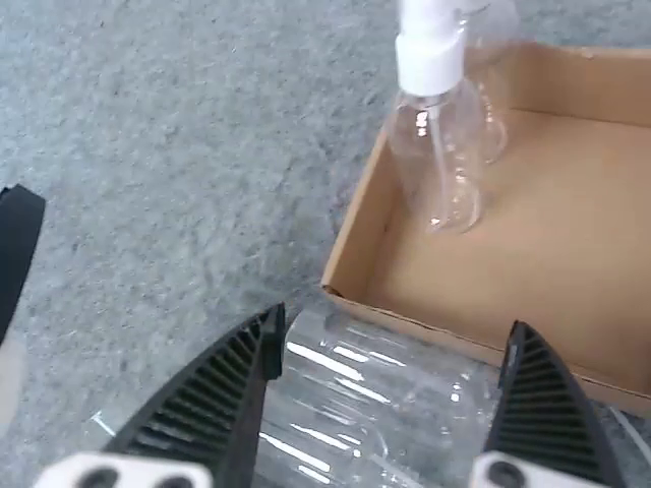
Report the depth value at pixel x=434, y=425.
22.8 centimeters
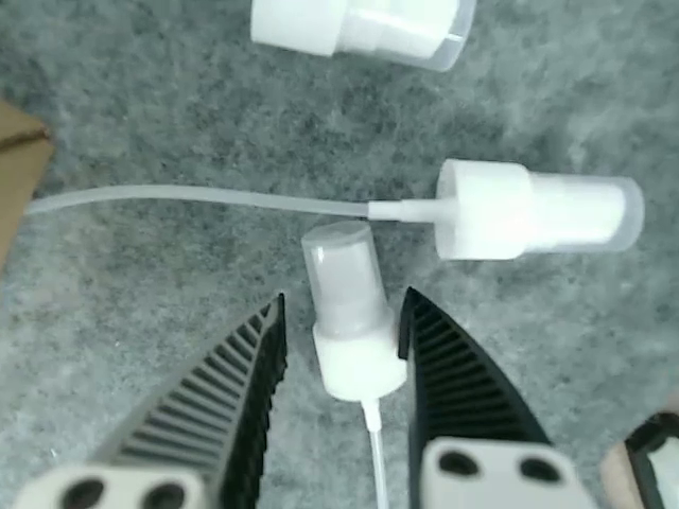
Report the depth value at pixel x=654, y=408.
15.9 centimeters
